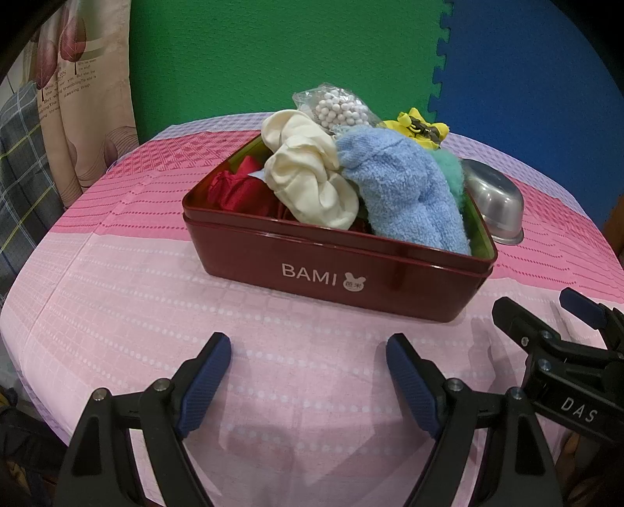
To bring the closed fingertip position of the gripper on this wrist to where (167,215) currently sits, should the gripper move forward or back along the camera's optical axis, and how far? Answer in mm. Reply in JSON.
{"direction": "forward", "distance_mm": 71}

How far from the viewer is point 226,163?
6.32 inches

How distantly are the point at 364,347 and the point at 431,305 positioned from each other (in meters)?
0.044

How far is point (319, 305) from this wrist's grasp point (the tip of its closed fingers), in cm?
1.7

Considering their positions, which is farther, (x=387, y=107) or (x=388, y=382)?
(x=387, y=107)

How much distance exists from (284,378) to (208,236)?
86 mm

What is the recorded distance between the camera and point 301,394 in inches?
4.09

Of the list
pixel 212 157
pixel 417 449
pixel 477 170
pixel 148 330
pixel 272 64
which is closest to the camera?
pixel 417 449

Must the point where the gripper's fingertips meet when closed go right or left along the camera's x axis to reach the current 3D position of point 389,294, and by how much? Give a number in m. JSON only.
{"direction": "right", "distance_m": 0.043}

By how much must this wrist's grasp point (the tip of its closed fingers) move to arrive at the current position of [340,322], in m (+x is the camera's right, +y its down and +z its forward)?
(0.018, -0.005, 0.001)

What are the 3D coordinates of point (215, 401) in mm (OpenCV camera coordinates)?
(-45, 65, 99)

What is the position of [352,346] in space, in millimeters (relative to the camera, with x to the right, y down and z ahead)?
(23, 41, 121)

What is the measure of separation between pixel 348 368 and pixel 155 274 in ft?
0.482

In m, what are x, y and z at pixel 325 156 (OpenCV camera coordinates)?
(0.009, -0.064, 0.126)

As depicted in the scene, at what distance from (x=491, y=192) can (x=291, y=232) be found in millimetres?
207

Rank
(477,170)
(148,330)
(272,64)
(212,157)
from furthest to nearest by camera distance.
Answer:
(272,64), (212,157), (477,170), (148,330)

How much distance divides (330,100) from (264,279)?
10.8 centimetres

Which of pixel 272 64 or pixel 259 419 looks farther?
pixel 272 64

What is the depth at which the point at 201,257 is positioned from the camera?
141 millimetres

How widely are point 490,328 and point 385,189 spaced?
4.52 inches

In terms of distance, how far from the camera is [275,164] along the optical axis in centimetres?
12.0

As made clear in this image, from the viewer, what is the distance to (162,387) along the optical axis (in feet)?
0.213

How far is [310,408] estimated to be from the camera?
9.9cm

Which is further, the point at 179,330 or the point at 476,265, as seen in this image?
the point at 179,330

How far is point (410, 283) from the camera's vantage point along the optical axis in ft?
0.375

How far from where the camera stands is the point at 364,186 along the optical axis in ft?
0.395

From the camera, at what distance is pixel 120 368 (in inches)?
4.01
